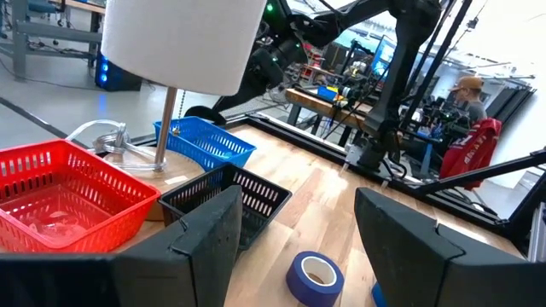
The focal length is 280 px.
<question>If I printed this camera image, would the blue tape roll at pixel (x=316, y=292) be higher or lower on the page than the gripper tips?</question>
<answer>The blue tape roll at pixel (x=316, y=292) is lower in the camera image.</answer>
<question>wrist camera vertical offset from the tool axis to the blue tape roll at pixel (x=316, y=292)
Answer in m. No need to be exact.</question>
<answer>Go 0.19 metres down.</answer>
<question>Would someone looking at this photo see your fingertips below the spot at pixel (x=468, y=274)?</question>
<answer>No.</answer>
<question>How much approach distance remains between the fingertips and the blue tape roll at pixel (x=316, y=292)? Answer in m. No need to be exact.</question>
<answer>I'd say 0.13 metres.</answer>
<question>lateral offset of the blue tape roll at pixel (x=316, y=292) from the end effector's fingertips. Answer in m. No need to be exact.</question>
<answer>For the blue tape roll at pixel (x=316, y=292): 0.03 metres right.</answer>
